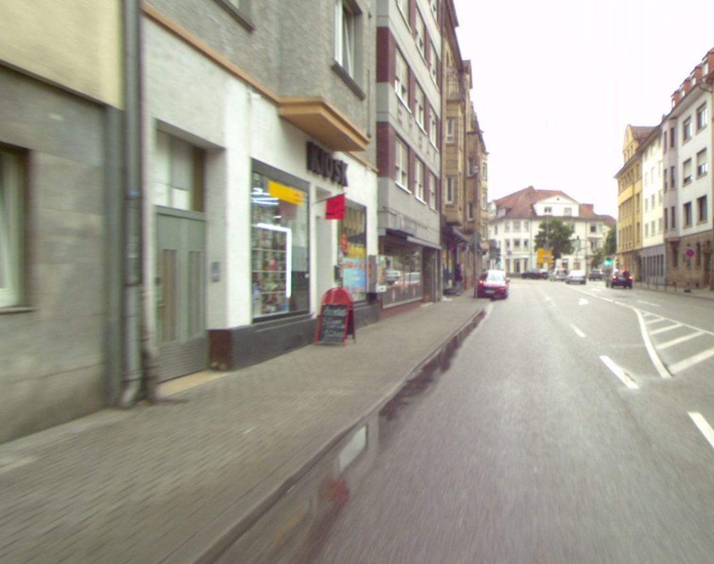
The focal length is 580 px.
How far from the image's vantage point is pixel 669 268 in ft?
150

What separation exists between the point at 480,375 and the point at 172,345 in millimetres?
4368

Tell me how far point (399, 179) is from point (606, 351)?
387 inches

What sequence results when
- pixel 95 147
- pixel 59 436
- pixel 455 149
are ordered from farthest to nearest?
pixel 455 149 → pixel 95 147 → pixel 59 436

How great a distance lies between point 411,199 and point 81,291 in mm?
14675

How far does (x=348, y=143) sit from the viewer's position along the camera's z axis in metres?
11.9

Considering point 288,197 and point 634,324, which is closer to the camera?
point 288,197

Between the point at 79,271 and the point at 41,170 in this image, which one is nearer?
the point at 41,170

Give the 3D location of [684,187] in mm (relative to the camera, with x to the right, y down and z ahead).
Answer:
(25459, -7357, 40677)

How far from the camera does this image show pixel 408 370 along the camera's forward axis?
9.58m

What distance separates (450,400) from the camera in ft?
24.7

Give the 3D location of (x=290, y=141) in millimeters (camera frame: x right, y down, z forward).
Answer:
(-1034, -2535, 11105)

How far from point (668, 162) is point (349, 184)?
3904 centimetres

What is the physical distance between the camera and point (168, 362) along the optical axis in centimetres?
827

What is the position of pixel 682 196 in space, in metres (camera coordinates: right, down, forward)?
(25.72, -6.77, 41.26)

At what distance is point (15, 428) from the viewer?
5790 mm

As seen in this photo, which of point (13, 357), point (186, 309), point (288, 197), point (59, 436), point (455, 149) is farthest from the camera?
point (455, 149)

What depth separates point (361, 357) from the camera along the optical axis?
431 inches

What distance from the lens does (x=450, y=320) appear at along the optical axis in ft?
59.4

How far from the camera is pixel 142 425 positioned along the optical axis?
6.79 meters

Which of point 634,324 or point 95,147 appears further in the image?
point 634,324

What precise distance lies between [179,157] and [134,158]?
5.33 ft

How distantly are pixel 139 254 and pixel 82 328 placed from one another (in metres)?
0.98
